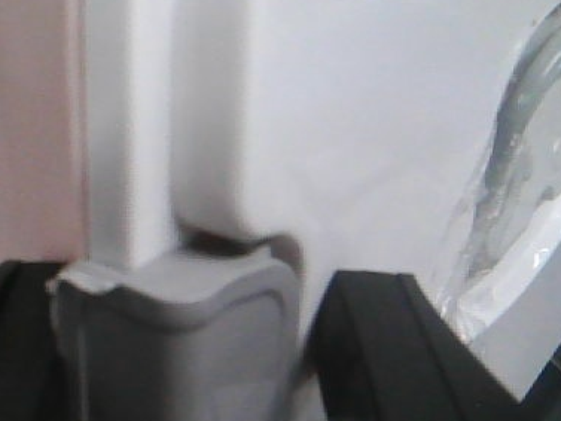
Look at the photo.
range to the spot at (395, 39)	4.8 inches
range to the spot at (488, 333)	10.9 inches
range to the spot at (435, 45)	5.4 inches
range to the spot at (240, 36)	3.5 inches
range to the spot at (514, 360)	13.7 inches
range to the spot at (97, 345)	3.7 inches
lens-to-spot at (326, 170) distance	4.6 inches
